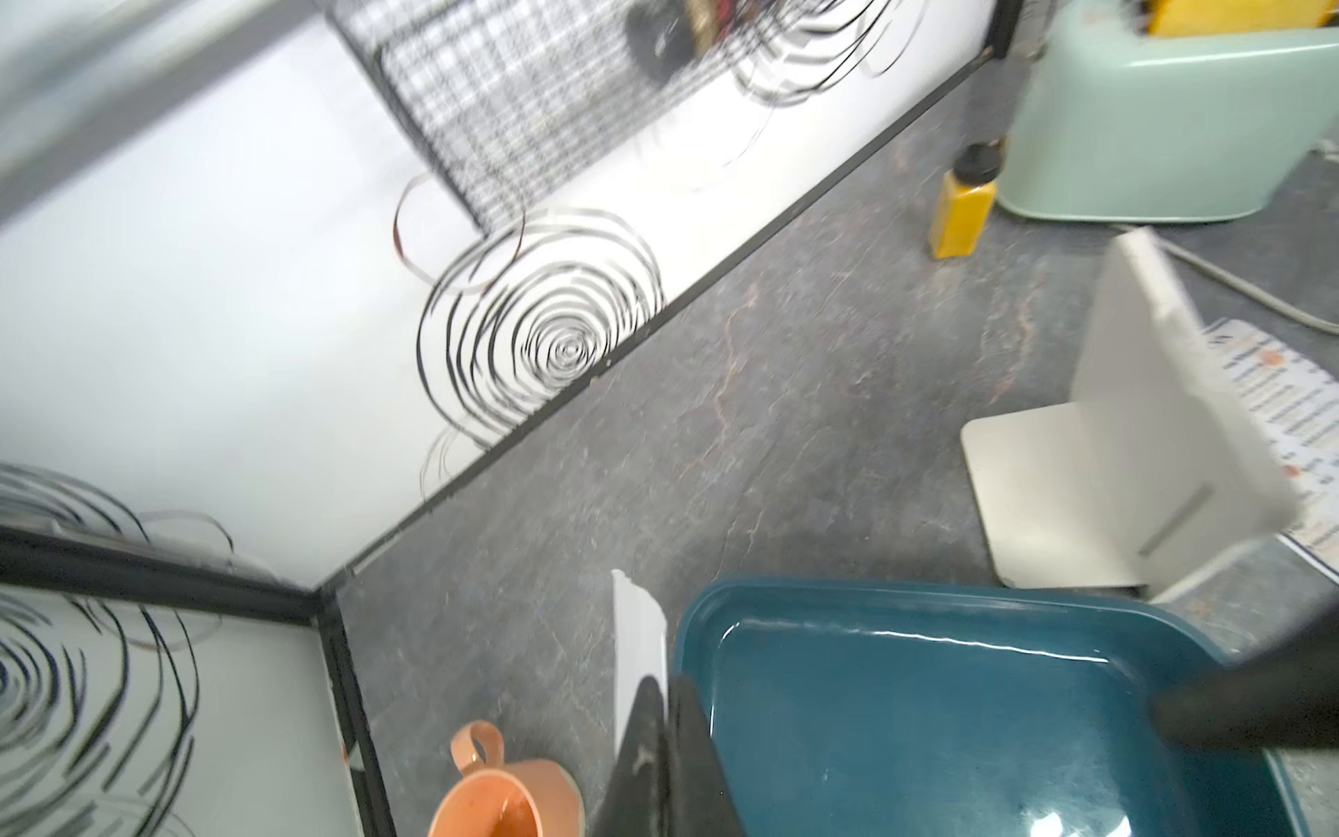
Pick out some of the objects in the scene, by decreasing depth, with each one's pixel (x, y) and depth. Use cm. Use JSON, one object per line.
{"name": "yellow bottle", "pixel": [968, 194], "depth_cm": 47.4}
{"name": "mint green toaster", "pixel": [1114, 121], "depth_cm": 42.6}
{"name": "teal plastic tray", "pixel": [843, 710], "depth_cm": 37.5}
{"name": "orange mug", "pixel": [493, 797], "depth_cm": 37.5}
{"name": "white bookend stand", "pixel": [1154, 467], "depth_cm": 29.4}

